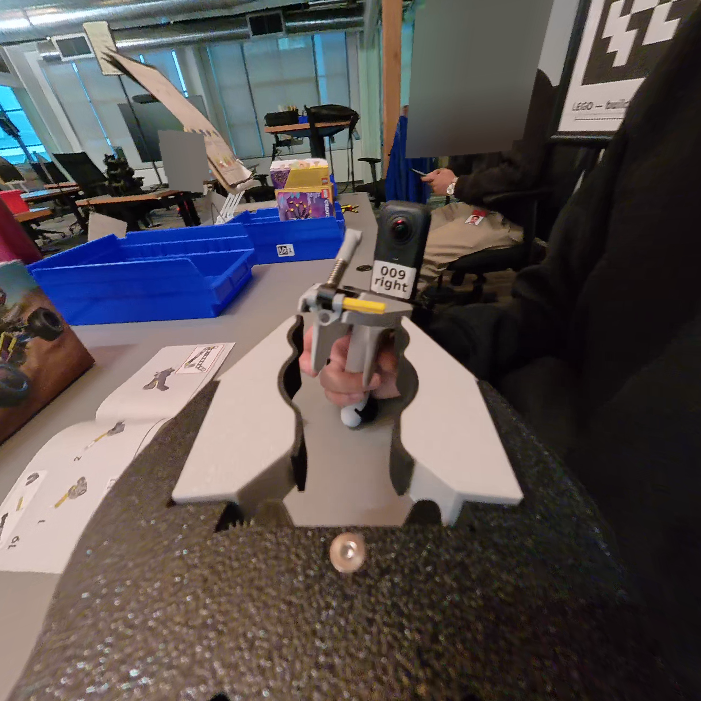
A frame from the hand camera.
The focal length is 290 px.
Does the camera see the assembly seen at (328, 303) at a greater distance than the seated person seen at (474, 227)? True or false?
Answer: false
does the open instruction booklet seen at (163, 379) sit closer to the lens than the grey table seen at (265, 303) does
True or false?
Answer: true
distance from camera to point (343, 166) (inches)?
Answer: 184.3 in
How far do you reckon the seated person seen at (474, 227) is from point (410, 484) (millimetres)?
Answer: 1378 mm
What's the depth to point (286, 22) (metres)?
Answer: 4.821 m
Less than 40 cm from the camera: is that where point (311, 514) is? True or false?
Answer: true
